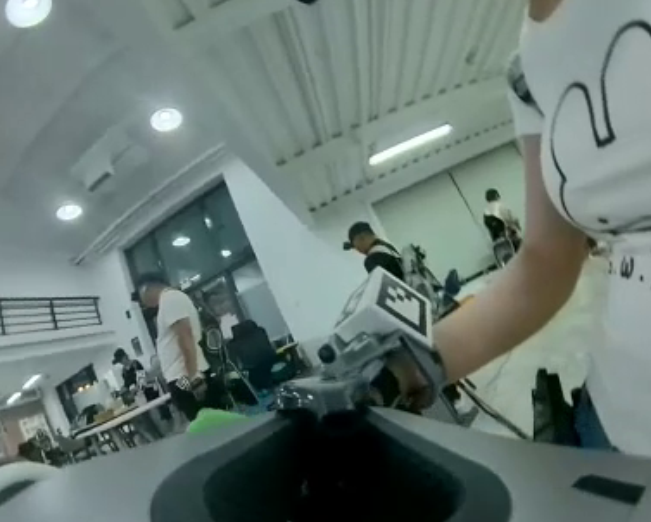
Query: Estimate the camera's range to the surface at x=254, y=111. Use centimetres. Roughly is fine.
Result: Roughly 206 cm.
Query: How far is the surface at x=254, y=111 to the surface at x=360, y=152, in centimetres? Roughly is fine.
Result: Roughly 190 cm.
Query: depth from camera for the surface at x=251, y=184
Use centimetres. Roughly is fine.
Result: Roughly 508 cm.
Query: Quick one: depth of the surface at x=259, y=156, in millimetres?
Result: Roughly 2332 mm.
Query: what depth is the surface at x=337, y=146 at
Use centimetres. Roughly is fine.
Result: Roughly 307 cm.
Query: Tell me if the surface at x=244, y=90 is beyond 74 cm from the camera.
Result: Yes.
